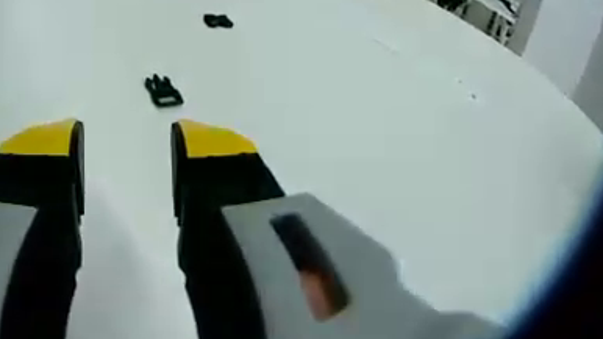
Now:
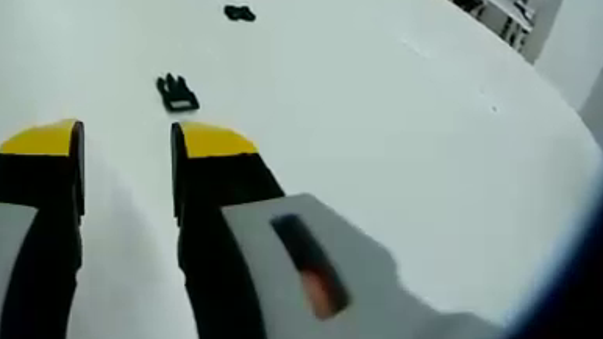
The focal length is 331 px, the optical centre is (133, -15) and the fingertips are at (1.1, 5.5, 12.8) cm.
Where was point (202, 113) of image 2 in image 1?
[187, 108]
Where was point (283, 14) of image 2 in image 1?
[264, 21]
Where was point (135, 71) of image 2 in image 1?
[125, 75]
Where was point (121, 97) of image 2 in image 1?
[113, 100]
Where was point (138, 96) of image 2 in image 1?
[129, 97]
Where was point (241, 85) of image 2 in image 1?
[223, 84]
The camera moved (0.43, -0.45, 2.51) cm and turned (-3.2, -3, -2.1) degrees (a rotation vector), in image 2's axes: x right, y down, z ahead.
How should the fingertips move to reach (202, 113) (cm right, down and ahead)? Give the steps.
Match in image 1: (187, 108)
Lens distortion: small
Without the rotation = (187, 108) rotated by (3.2, 3, 2.1) degrees = (200, 91)
Shift in y = 91 - 113 = -22 px
Pixels from centre = 91 - (-15) = 106 px
Depth = (focal length * move down - pixels from centre * move ahead) / shift = (331 * (-0.45) - 106 * 2.51) / (-22) = (-148.95 - 266.06) / (-22) = -415.01 / (-22) = 18.9 cm
Right of the camera: about 4.2 cm
Down from the camera: about 7.8 cm
From the fingertips = (right, down, depth) - fingertips = (4.2, 7.8, 18.9) - (1.1, 5.5, 12.8) = (3.1, 2.3, 6.1) cm
Between the fingers? no
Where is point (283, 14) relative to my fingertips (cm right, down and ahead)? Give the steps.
Match in image 1: (264, 21)
Lens distortion: small
Without the rotation = (264, 21) rotated by (3.2, 3, 2.1) degrees = (283, 8)
Shift in y = 8 - 14 = -6 px, too small to triangulate
Estimated depth: about 34.0 cm
Right of the camera: about 16.7 cm
Down from the camera: about 3.3 cm
From the fingertips = (right, down, depth) - fingertips = (16.7, 3.3, 34.0) - (1.1, 5.5, 12.8) = (15.6, -2.2, 21.2) cm
Between the fingers? no
